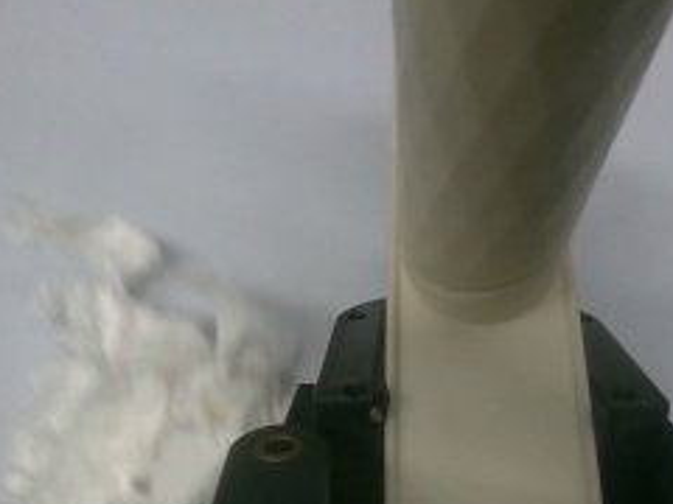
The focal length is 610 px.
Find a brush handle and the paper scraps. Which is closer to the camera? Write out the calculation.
Brush handle: at (497, 449), depth ≈ 7.7 cm
Paper scraps: at (147, 376), depth ≈ 19.8 cm
Depths: 7.7 < 19.8
Closer to the camera: brush handle
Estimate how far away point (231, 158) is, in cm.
23.5
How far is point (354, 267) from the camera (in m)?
0.21
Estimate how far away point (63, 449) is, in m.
0.19
